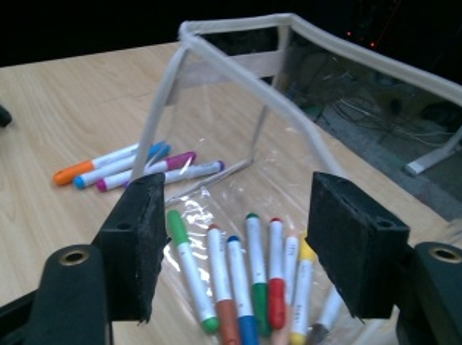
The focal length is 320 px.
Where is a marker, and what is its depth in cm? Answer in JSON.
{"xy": [207, 317], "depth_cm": 28.8}
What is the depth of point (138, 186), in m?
0.092
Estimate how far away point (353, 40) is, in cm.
188.1
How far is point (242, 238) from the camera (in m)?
0.371
